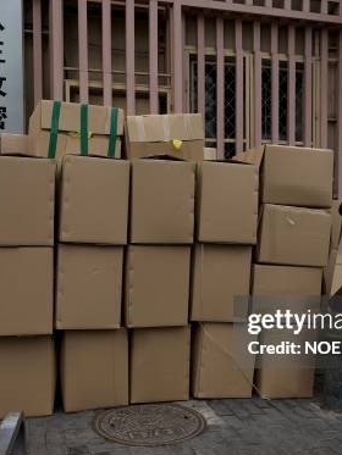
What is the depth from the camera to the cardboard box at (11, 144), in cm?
378.3
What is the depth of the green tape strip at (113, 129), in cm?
348.0
